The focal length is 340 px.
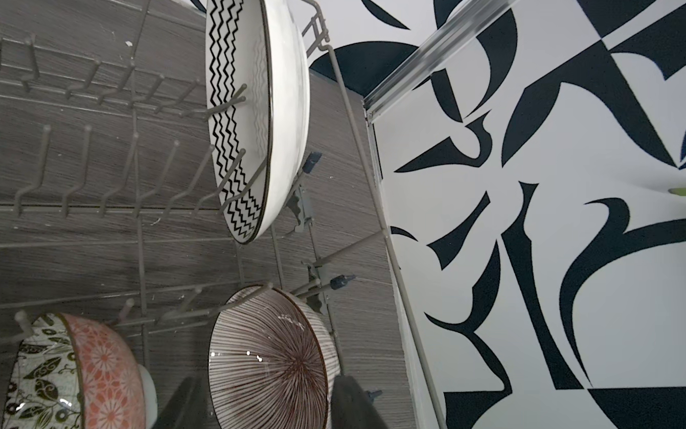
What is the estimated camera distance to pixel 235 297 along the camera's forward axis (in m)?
0.27

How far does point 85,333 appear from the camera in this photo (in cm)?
15.8

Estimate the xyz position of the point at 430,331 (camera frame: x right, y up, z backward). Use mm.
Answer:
(119, -155, -536)

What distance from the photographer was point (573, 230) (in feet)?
1.43

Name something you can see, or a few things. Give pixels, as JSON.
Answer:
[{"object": "striped bowl", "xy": [271, 381]}]

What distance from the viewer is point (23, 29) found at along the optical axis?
0.28 m

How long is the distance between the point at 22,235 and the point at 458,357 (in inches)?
19.93

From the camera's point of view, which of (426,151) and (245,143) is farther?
(426,151)

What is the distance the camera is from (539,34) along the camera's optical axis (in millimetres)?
504

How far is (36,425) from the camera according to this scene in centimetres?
19.1

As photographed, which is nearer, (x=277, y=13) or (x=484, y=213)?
(x=277, y=13)

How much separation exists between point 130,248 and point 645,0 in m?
0.58

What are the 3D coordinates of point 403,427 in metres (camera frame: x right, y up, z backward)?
(0.012, -0.042, -0.079)

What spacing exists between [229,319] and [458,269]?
1.173 ft

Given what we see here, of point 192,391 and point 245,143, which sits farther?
point 245,143

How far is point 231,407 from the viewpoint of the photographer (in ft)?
0.85

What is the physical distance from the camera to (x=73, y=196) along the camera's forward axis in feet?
0.86

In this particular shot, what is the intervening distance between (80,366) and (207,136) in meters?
0.28
